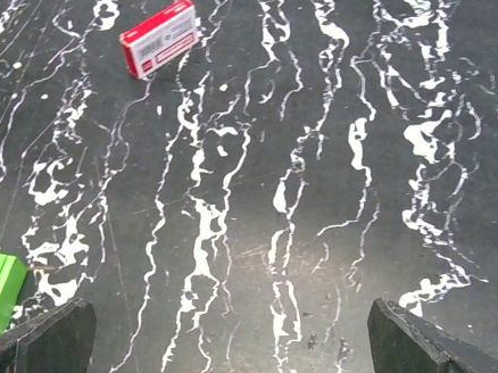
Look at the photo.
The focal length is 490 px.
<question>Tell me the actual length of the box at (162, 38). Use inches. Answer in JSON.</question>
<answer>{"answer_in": 2.8}</answer>
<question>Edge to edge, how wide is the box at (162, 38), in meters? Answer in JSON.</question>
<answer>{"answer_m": 0.038}</answer>
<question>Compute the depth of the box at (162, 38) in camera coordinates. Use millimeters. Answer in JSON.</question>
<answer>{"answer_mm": 418}</answer>
